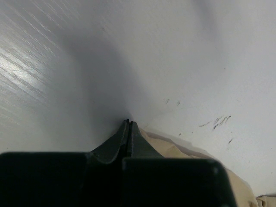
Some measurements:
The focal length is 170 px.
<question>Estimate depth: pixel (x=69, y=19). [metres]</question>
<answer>Its depth is about 0.101 metres.</answer>
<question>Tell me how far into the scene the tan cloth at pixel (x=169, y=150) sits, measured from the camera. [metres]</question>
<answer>I'd estimate 0.185 metres.</answer>
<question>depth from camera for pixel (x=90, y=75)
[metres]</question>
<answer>Roughly 0.121 metres.</answer>
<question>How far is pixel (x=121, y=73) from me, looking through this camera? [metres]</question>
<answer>It's 0.128 metres away.</answer>
